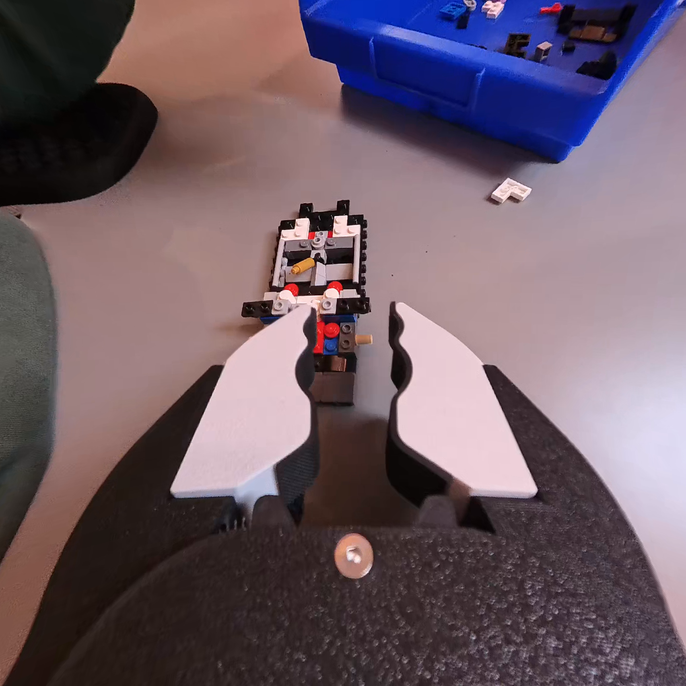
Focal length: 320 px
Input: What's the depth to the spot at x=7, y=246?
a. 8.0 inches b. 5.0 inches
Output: a
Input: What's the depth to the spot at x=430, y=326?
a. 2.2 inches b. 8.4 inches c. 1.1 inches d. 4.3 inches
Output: d
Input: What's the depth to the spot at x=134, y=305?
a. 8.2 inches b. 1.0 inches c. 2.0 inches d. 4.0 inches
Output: a
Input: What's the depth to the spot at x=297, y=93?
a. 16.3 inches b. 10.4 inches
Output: b
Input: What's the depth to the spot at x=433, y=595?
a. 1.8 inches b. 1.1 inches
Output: a
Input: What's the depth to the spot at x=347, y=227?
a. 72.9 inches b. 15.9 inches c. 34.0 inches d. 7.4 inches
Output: d
